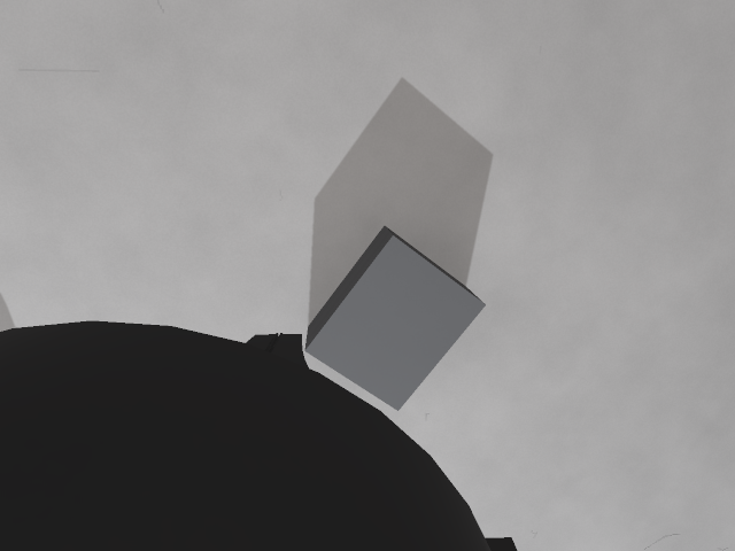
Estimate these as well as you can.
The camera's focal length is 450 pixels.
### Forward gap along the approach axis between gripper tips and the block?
The block is 3.4 cm ahead.

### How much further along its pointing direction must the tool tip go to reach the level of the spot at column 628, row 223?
About 6.7 cm.

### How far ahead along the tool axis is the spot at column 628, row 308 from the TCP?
6.9 cm more.

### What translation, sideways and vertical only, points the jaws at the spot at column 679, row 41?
Translate 16.5 cm right and 11.3 cm up.

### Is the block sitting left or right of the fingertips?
Hmm, right.

